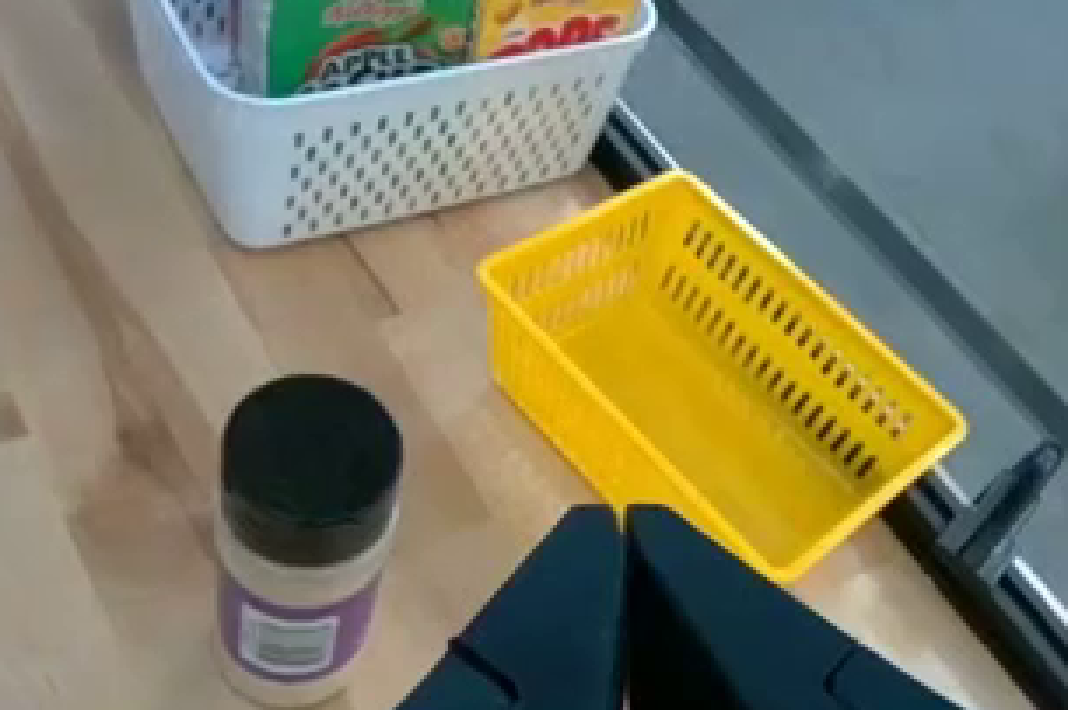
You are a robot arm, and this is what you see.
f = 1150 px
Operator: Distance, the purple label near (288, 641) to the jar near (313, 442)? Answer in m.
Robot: about 0.07 m
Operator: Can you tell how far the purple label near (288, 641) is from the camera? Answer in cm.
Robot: about 32 cm
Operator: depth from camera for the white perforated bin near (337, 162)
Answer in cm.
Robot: about 43 cm
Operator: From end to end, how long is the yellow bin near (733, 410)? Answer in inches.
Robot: about 6 in
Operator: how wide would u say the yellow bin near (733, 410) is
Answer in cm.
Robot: about 11 cm
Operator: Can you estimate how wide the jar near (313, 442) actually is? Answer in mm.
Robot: about 43 mm
